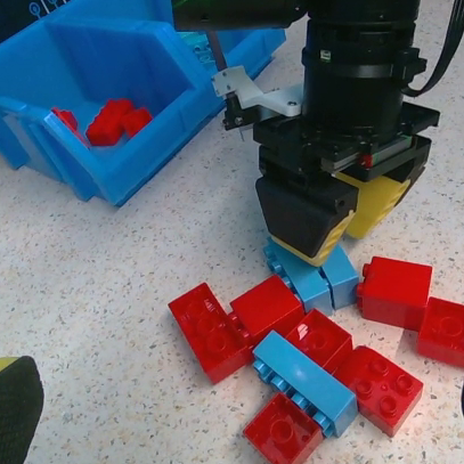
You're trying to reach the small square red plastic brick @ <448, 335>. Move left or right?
My answer: right.
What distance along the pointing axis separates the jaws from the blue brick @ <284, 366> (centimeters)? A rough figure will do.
13cm.
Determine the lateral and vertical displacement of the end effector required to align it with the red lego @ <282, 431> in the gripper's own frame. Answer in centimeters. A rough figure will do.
The in-plane displacement from the gripper axis to the red lego @ <282, 431> amounts to 2cm to the right and 14cm down.
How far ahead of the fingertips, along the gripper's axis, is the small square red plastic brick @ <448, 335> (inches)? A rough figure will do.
5in more.
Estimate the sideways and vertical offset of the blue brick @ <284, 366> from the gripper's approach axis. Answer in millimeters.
The in-plane displacement from the gripper axis to the blue brick @ <284, 366> amounts to 19mm to the right and 121mm down.
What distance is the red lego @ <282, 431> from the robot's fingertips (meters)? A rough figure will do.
It's 0.17m.
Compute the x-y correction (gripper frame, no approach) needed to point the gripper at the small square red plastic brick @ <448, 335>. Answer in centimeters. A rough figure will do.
It's 12cm to the right and 11cm down in the gripper's frame.
